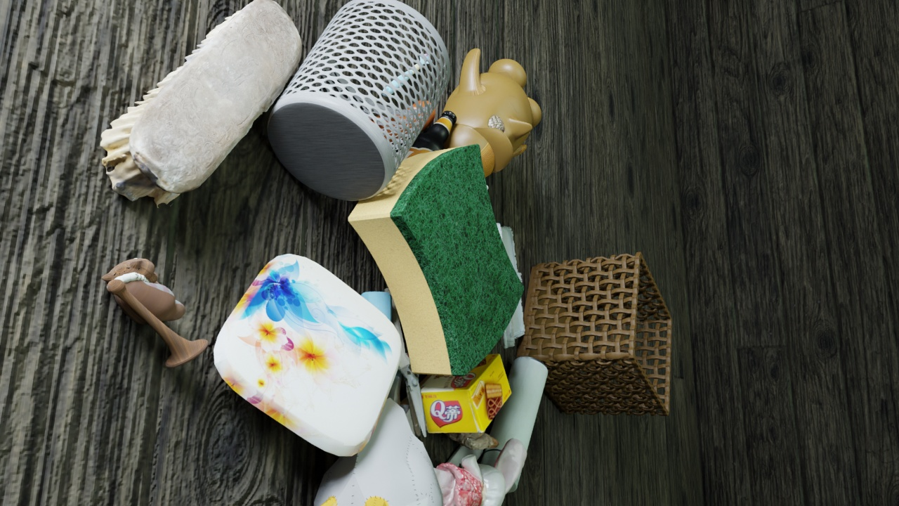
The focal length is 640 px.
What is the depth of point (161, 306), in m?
0.518
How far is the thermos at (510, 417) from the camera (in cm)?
106.8
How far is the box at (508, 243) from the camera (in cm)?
111.4
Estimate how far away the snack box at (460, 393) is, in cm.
84.8
